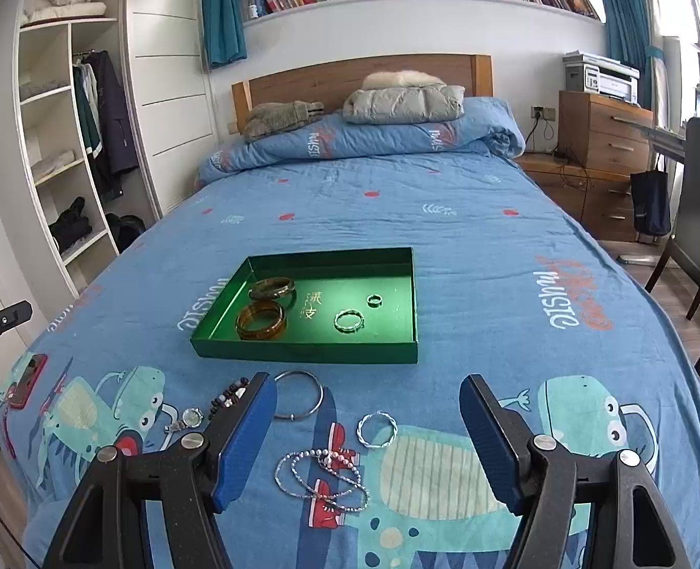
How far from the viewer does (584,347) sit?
1.028ft

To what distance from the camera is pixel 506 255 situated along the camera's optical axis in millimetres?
523

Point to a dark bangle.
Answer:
[273,287]

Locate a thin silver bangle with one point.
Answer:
(299, 394)

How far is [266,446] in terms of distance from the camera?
28.8 cm

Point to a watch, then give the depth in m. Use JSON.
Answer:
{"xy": [186, 419], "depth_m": 0.314}

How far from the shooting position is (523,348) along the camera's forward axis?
1.106 ft

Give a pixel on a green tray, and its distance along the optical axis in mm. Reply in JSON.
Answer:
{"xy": [304, 351], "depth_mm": 362}

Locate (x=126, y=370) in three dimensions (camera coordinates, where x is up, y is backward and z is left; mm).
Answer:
(-132, -399, 356)

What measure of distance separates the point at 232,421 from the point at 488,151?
58.33 inches

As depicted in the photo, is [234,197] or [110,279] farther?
[234,197]

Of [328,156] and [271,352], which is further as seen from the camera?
[328,156]

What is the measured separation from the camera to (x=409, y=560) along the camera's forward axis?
181 millimetres

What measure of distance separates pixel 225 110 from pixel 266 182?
1111 millimetres

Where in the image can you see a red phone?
[26,380]

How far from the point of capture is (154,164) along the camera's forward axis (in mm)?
1373

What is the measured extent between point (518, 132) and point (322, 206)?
104.0 centimetres

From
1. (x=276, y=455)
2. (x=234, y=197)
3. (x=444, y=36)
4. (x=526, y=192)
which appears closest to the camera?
(x=276, y=455)

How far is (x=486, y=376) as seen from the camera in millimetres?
316

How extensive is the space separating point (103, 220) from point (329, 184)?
1113 mm

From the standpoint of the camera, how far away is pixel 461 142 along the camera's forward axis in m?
1.24

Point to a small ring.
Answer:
[374, 299]

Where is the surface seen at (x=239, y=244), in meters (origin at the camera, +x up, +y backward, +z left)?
(0.092, -0.698, 0.255)
